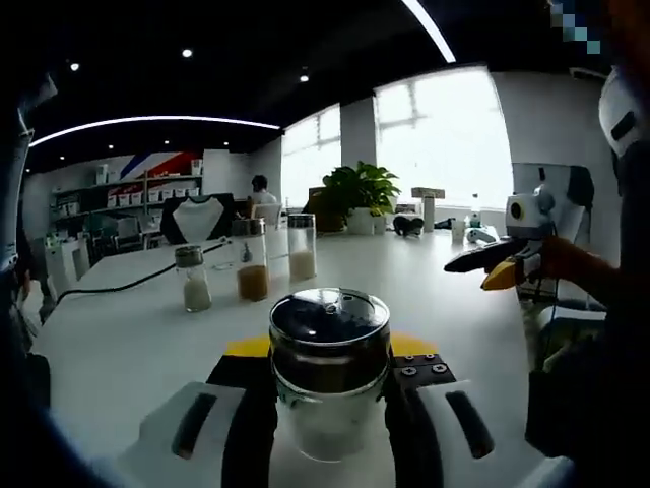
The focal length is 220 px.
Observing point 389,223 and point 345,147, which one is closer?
point 389,223

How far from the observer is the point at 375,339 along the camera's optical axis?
0.072 meters

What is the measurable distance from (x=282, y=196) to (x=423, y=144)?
9.880 ft

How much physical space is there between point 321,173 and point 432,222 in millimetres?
2706

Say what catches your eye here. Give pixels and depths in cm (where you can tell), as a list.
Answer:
- seasoning bottle [329,377]: 6.6 cm
- white table [132,346]
- black cable [124,287]
- row mid-table [345,295]

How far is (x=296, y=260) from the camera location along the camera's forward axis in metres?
0.396

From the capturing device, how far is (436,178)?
2210mm

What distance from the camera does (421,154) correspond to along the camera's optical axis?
2.276m

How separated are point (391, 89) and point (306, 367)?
324.7cm

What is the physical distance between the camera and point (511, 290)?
0.276m

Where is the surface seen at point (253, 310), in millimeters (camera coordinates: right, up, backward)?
(-110, -94, -272)

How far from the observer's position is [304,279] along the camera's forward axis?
401mm

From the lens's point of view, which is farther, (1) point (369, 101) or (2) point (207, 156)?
(2) point (207, 156)

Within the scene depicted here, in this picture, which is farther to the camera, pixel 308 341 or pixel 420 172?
pixel 420 172

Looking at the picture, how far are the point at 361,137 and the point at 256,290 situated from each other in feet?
9.662

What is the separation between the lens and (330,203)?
104.2cm

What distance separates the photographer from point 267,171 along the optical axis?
461.4 centimetres

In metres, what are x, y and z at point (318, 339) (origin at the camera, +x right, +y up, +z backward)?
(-0.005, -0.033, -0.067)
